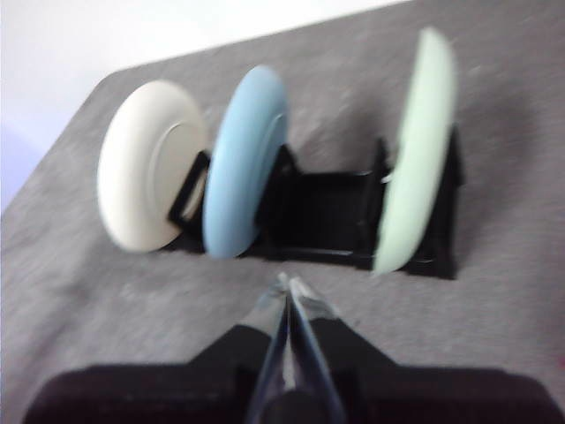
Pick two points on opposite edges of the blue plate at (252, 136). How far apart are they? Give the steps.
Real size ≈ 18.1 cm
Edges: (215, 257), (271, 70)
Apparent size = sqrt((271 - 215)^2 + (257 - 70)^2) = 195 px
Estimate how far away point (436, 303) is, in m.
0.353
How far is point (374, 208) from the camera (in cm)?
37.0
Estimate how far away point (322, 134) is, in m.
0.542
